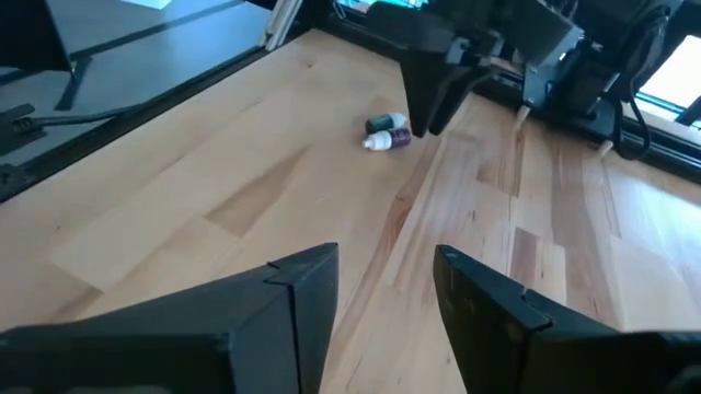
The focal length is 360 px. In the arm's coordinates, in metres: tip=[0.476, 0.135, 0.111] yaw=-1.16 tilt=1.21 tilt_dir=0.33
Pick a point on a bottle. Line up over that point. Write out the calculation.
Bottle: pixel (386, 140)
Where the gripper would land: (332, 391)
Offset right in the picture ≈ 0.035 m
Offset up in the picture ≈ 0.211 m
Picture right, in the arm's axes = (cos(yaw), sin(yaw)) = (cos(-1.16), sin(-1.16)) = (0.399, -0.917)
Picture up, in the arm's axes = (-sin(yaw), cos(yaw)) = (0.917, 0.399)
Move = offset right × picture right + offset up × picture up = 0.035 × (0.399, -0.917) + 0.211 × (0.917, 0.399) = (0.207, 0.052) m
New position = tip + move = (0.476, 0.135) + (0.207, 0.052) = (0.683, 0.187) m
Length of the move = √(0.207² + 0.052²) = 0.213 m
Lined up already (within 0.02 m)? 0.213 ≥ 0.02, so no
